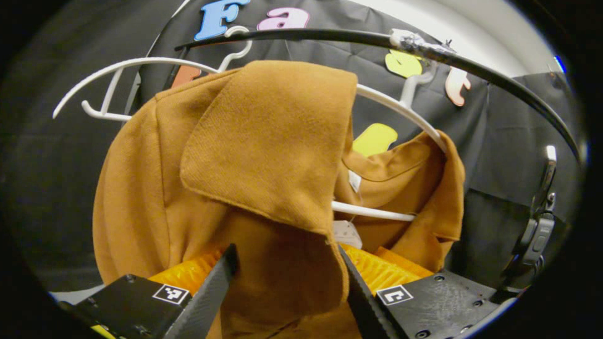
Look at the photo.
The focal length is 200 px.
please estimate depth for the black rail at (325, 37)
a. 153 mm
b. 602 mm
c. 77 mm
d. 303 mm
a.
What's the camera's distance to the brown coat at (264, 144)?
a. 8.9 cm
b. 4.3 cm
a.
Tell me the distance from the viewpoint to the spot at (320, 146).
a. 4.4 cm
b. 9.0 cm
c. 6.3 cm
b.
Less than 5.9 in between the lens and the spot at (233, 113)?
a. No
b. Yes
b.
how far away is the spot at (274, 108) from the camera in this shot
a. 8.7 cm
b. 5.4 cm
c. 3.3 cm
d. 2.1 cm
a.
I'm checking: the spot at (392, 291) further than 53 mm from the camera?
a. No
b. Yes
b.
